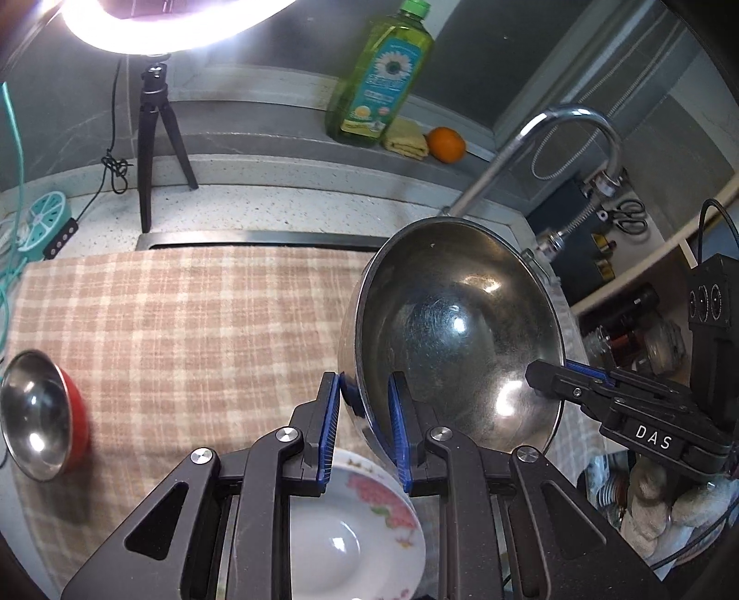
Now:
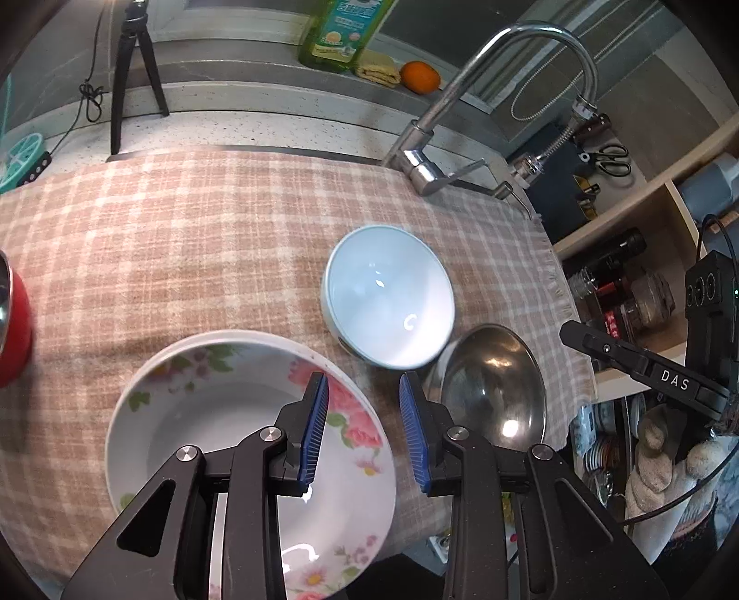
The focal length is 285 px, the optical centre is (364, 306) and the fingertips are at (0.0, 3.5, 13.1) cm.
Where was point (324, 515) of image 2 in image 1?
[369, 575]
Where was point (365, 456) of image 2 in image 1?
[402, 535]
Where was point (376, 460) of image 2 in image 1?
[411, 538]
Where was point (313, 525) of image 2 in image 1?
[359, 583]
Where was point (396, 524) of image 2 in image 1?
[423, 577]
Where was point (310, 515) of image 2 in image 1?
[357, 575]
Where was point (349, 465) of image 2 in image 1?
[390, 541]
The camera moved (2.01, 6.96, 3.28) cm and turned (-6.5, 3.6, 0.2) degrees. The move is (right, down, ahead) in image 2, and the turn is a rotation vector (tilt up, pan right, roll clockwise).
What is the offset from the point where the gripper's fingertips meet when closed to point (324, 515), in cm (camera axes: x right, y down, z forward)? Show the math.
Same point in image 1: (369, 575)
Lens distortion: too large to triangulate
Depth ≈ 15.8 cm
Right of the camera ≈ -2.8 cm
Down from the camera ≈ 14.6 cm
From the fingertips = (right, down, depth) − fingertips = (-2.8, 14.6, 15.8) − (0.0, 3.5, 13.1) = (-2.8, 11.1, 2.7) cm
If I closed now, would that point be between the fingertips? no
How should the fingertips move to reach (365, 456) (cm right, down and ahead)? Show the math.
Same point in image 1: (402, 535)
Lens distortion: too large to triangulate
Depth ≈ 16.1 cm
Right of the camera ≈ 0.0 cm
Down from the camera ≈ 9.4 cm
From the fingertips = (right, down, depth) − fingertips = (0.0, 9.4, 16.1) − (0.0, 3.5, 13.1) = (0.0, 5.9, 3.0) cm
If I closed now, would that point be between the fingertips? no
